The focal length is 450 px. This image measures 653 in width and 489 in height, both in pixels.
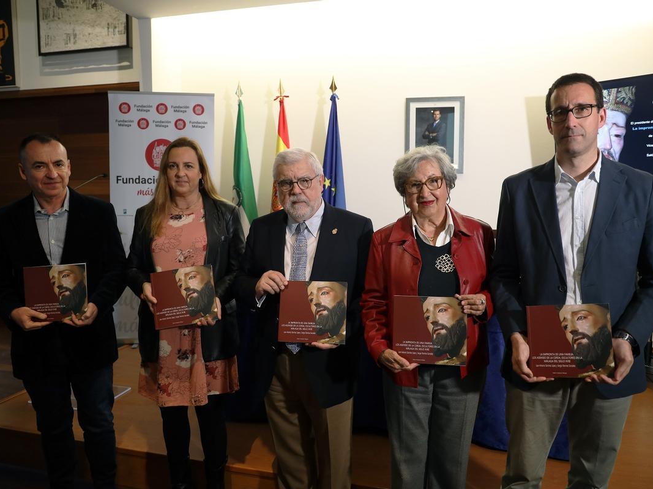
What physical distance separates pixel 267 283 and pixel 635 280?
1172 millimetres

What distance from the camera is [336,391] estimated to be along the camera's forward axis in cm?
161

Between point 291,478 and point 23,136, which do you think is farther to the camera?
point 23,136

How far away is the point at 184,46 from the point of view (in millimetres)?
4574

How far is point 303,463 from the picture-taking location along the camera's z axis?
174 cm

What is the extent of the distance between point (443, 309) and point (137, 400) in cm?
243

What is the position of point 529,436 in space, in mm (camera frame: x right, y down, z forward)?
(621, 590, 1377)

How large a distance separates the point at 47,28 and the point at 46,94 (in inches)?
25.7

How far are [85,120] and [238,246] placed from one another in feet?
12.4

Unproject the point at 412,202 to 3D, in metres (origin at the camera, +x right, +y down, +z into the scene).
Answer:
(0.30, -0.15, 1.54)

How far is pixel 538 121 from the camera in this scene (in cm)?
395

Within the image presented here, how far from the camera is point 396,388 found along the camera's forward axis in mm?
1523

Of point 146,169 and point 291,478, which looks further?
point 146,169

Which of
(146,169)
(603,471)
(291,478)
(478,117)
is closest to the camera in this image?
(603,471)

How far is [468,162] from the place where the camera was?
4.14m

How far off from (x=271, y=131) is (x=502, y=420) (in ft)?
10.9

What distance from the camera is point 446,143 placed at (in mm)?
4124

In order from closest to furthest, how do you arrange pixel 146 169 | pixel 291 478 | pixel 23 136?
pixel 291 478, pixel 146 169, pixel 23 136

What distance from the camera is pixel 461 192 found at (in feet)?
13.7

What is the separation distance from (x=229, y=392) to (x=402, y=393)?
77 cm

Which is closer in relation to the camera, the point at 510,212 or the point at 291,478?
the point at 510,212

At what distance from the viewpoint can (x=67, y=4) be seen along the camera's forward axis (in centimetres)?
455

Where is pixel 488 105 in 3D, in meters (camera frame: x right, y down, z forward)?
(1.45, -1.25, 4.03)
